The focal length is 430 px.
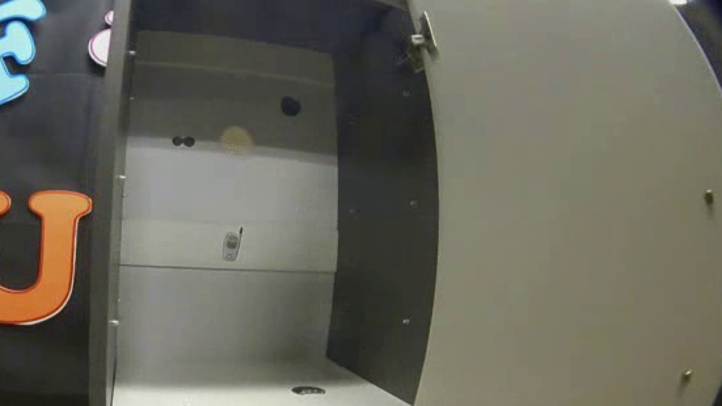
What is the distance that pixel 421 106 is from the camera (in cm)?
52.1

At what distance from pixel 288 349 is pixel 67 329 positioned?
39.5 centimetres

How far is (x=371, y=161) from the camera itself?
61.6cm

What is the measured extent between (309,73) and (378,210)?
1.010ft

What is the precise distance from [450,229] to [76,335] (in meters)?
0.632

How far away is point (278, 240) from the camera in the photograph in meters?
0.625

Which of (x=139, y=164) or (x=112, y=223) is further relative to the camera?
(x=139, y=164)

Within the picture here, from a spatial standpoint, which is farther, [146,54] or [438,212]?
[146,54]

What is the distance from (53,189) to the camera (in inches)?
23.55

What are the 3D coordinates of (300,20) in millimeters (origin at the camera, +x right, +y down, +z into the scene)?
(-59, -304, 571)

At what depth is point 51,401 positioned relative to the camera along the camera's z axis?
0.514 meters

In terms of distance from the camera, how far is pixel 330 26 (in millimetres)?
595

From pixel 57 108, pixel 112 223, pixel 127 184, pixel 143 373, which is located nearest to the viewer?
pixel 112 223

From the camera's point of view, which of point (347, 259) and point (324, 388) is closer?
point (324, 388)

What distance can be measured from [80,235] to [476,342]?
0.648 metres

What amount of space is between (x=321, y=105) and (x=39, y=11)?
65.9cm

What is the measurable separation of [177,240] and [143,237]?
4.9 cm

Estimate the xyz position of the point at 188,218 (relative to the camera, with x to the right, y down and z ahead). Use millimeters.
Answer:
(-245, 23, 560)

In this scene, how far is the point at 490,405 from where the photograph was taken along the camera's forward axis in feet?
1.156

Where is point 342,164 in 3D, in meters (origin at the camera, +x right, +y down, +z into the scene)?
(-0.028, -0.070, 0.688)

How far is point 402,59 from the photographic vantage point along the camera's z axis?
55.2cm

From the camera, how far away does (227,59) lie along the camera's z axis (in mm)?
638

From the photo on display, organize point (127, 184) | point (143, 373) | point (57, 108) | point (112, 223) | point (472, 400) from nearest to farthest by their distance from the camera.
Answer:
1. point (112, 223)
2. point (472, 400)
3. point (143, 373)
4. point (127, 184)
5. point (57, 108)
